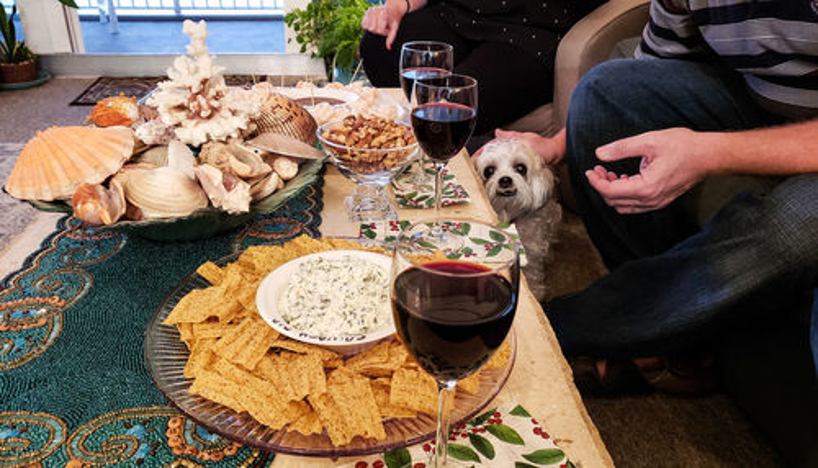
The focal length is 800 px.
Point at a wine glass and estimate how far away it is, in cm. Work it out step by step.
Pixel: (444, 120)
Opposite edges: (435, 216), (450, 74)
Span in the image = sqrt((450 - 435)^2 + (216 - 74)^2) = 143 px
True span ≈ 16.1 cm
Depth = focal length * true span / span in the image = 800 * 16.1 / 143 = 90.1 cm
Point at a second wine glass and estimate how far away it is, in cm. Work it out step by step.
Pixel: (422, 69)
Opposite edges: (416, 189), (426, 41)
Span in the image = sqrt((426 - 416)^2 + (189 - 41)^2) = 148 px
True span ≈ 20.8 cm
Depth = focal length * true span / span in the image = 800 * 20.8 / 148 = 112.4 cm
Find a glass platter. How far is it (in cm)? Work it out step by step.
Pixel: (285, 441)
Opposite edges: (148, 365), (475, 414)
Span in the image = sqrt((475 - 148)^2 + (414 - 365)^2) = 331 px
True span ≈ 27.8 cm
Depth = focal length * true span / span in the image = 800 * 27.8 / 331 = 67.2 cm
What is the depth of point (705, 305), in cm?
104.6
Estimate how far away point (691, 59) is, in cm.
130.3
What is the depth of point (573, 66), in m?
1.60
